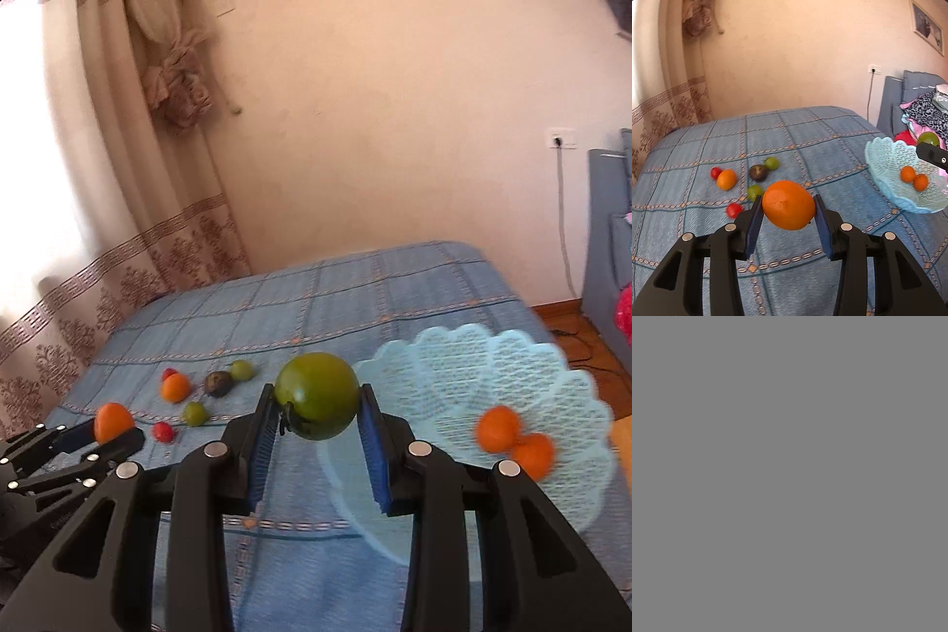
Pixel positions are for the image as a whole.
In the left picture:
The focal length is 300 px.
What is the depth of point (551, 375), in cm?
19.3
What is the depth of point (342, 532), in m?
0.182
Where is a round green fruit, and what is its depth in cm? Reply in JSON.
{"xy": [318, 395], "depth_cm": 10.4}
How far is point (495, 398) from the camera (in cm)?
22.9
